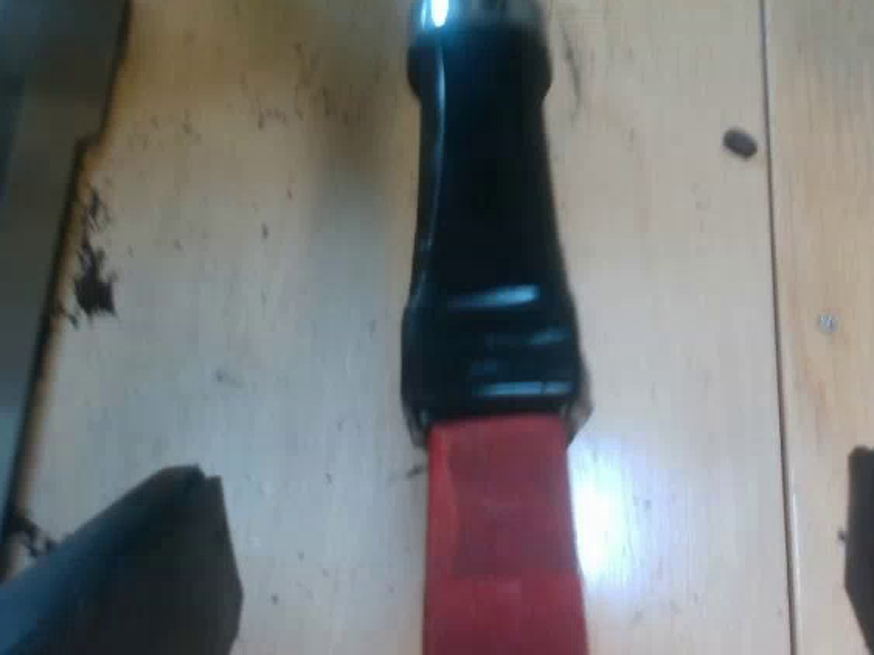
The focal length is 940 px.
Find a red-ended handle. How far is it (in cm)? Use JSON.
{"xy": [502, 585], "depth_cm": 12.1}
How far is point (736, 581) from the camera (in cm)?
29.1
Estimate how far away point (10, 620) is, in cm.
8.2
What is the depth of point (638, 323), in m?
0.32
